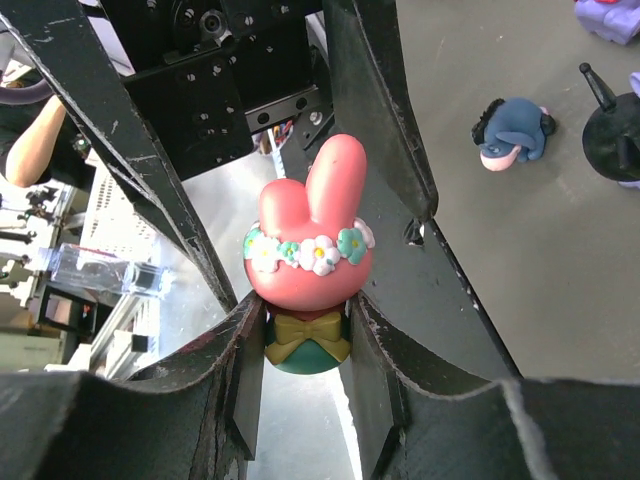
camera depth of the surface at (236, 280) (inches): 18
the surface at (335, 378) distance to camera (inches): 11
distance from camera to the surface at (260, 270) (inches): 5
